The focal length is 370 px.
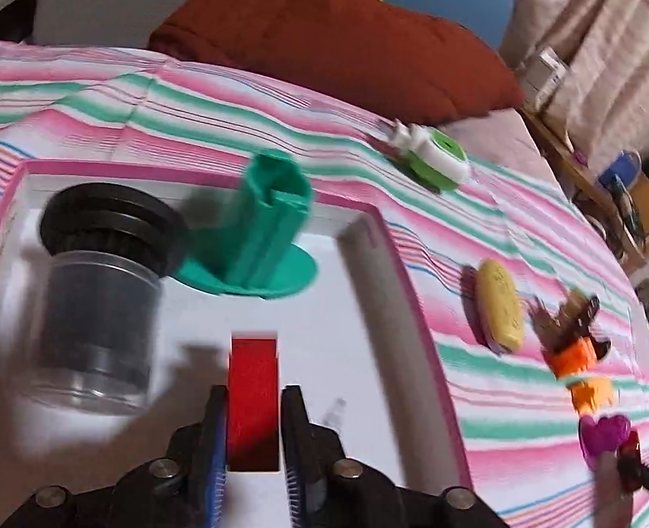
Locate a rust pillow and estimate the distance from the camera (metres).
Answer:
[324,31], 0.378 metres

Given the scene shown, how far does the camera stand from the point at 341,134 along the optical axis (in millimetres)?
307

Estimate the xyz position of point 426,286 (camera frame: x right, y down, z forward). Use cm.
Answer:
(6.3, 1.3, 22.5)

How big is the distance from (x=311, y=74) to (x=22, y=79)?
0.993ft

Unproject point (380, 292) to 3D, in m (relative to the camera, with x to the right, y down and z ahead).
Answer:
(0.030, 0.015, 0.195)

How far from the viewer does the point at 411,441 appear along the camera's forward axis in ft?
0.513

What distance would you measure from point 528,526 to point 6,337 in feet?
0.968

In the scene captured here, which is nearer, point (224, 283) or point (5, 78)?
point (224, 283)

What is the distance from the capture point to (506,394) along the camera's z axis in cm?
21.9

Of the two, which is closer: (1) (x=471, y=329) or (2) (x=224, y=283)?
(2) (x=224, y=283)

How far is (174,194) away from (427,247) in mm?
174

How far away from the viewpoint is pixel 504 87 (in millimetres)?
515

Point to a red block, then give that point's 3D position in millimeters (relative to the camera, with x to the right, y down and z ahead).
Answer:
(254, 395), at (-20, 38, 103)

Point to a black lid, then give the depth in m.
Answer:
(114, 215), 0.101 m

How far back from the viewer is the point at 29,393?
0.316 ft

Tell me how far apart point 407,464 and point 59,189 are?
20.5 centimetres

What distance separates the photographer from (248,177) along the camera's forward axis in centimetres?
13.3

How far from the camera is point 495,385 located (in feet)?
0.716

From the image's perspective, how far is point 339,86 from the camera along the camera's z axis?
0.410m

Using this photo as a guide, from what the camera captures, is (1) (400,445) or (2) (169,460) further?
(1) (400,445)
